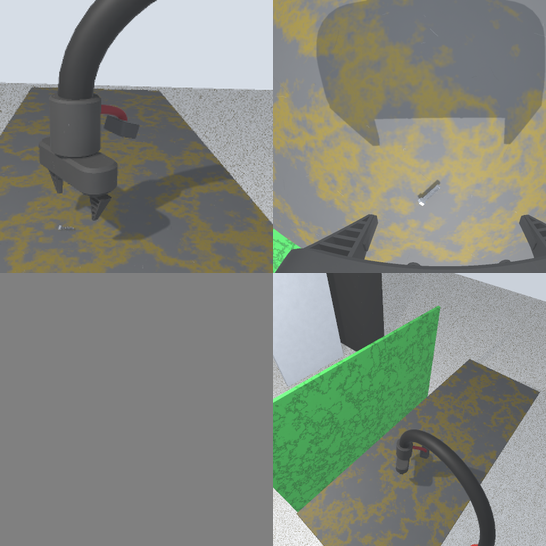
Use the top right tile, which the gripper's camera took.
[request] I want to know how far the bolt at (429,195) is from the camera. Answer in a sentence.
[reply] The bolt at (429,195) has a depth from the camera of 6.1 in.
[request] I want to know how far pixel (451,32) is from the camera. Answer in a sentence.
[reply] Pixel (451,32) has a depth from the camera of 4.6 in.
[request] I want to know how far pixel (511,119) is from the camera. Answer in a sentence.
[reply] Pixel (511,119) has a depth from the camera of 5.2 in.
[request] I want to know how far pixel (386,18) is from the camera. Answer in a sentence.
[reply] Pixel (386,18) has a depth from the camera of 4.7 in.
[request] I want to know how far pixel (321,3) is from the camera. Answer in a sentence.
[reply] Pixel (321,3) has a depth from the camera of 4.7 in.
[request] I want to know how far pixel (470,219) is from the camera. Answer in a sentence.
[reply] Pixel (470,219) has a depth from the camera of 6.5 in.
